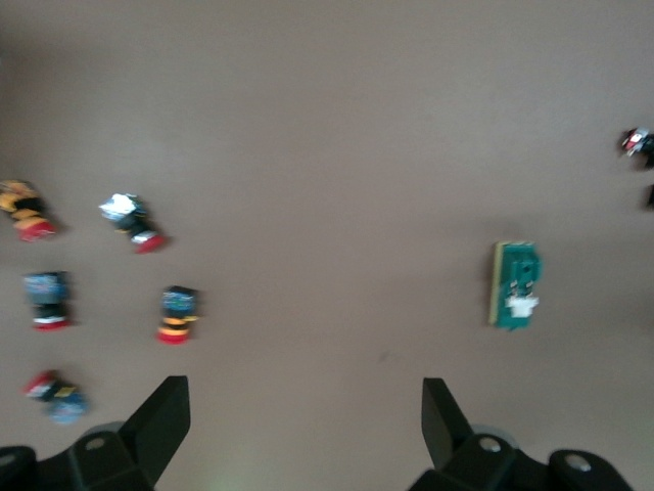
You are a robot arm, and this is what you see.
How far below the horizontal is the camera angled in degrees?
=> 80 deg
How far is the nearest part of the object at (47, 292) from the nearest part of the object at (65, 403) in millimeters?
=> 74 mm
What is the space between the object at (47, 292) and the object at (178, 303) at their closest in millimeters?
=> 126 mm
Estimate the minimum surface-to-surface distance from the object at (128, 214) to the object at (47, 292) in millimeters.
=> 108 mm
